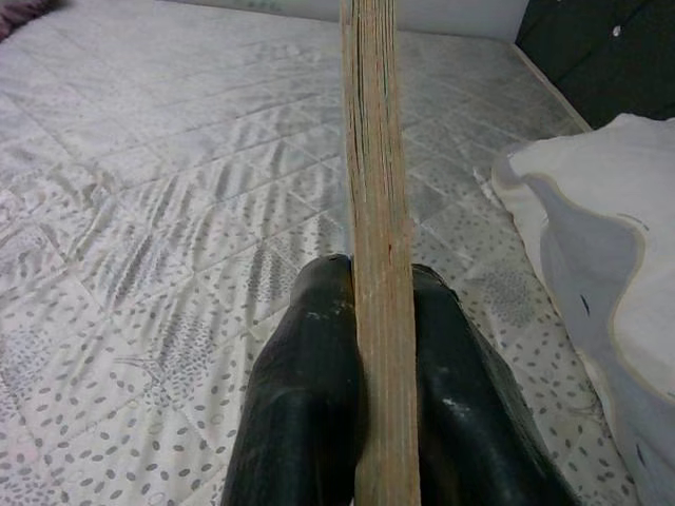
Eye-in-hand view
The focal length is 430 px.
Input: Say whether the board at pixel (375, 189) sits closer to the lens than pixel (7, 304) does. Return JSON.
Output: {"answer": true}
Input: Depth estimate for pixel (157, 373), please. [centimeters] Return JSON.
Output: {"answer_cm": 40.6}
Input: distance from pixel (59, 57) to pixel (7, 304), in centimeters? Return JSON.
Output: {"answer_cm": 66.1}
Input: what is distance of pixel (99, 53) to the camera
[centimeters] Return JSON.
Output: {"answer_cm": 90.4}
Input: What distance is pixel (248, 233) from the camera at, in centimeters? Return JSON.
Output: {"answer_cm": 55.8}
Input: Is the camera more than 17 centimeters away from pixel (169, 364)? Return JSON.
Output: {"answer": true}
